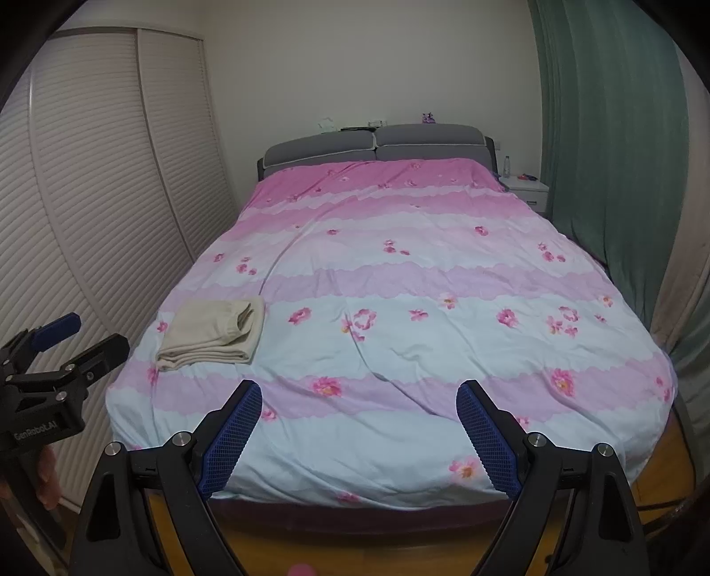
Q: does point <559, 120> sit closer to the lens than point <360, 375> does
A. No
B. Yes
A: A.
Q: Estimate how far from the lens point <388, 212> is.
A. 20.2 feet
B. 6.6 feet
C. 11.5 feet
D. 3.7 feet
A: D.
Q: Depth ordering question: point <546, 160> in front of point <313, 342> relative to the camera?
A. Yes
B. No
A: B.
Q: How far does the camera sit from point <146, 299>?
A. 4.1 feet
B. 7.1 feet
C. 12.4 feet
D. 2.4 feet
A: A.
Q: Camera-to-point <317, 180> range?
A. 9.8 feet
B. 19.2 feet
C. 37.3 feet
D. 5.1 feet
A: D.
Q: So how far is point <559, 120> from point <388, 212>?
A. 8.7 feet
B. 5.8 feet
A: B.
